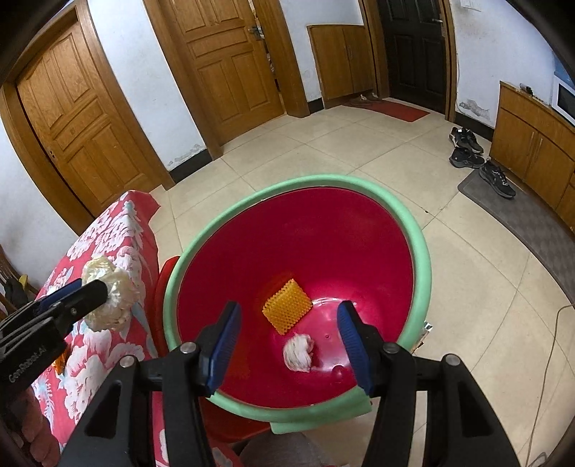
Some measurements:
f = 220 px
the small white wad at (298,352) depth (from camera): 13.5 in
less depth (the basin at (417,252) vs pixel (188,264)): The basin at (417,252)
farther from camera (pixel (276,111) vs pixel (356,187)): Pixel (276,111)
